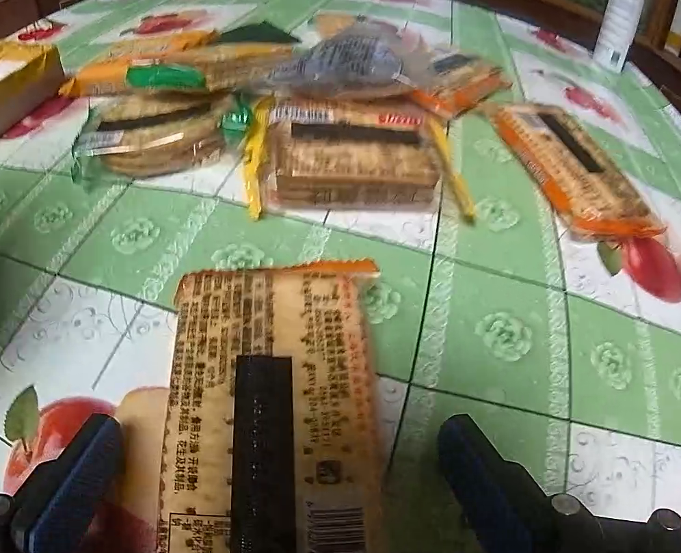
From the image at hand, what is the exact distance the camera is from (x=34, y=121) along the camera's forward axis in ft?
0.747

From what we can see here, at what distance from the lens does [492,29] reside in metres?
0.421

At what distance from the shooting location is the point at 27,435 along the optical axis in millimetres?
105

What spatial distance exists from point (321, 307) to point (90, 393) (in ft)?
0.271

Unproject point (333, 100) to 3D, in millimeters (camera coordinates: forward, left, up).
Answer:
(188, 1, 83)

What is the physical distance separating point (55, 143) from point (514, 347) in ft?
0.892

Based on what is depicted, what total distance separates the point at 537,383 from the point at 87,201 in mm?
214

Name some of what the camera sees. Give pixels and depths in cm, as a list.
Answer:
- orange cracker pack [269, 459]: 9.4 cm

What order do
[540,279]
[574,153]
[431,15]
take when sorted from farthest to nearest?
[431,15] > [574,153] > [540,279]

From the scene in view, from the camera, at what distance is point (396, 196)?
0.583 feet

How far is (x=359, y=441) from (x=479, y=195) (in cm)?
14.7

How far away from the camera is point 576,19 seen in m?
0.883

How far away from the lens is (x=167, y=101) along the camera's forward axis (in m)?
0.190

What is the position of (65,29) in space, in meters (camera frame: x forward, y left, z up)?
(0.375, 0.326, 0.320)

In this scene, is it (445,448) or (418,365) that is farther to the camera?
(418,365)

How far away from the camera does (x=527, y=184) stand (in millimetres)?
215

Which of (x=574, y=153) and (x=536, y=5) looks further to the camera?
(x=536, y=5)

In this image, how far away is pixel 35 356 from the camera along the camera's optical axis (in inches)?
4.87
